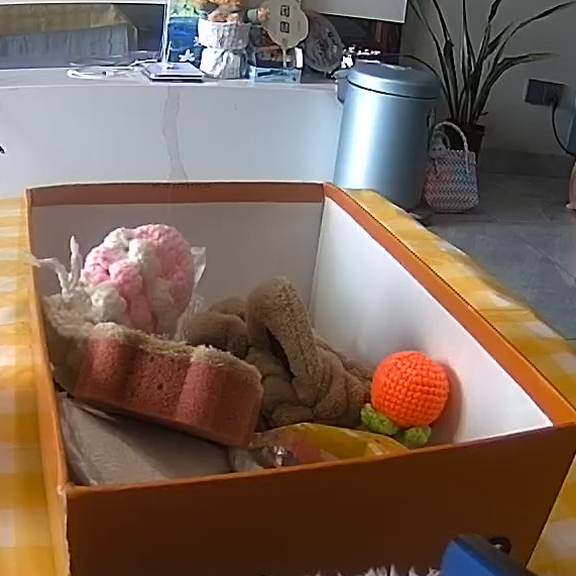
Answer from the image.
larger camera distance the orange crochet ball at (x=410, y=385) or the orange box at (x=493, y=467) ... the orange crochet ball
